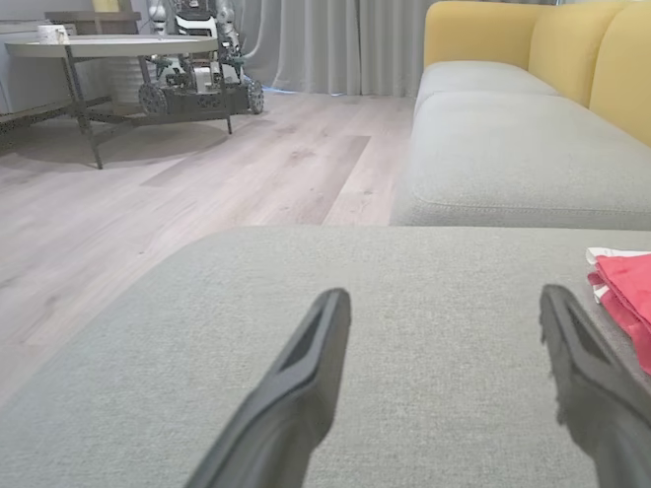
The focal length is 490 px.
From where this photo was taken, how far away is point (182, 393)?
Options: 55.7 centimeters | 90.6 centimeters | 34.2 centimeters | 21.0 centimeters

34.2 centimeters

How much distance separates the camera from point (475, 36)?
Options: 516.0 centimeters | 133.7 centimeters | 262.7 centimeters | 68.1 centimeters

262.7 centimeters

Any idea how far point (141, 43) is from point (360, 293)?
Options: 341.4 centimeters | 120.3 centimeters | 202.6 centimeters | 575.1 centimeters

202.6 centimeters

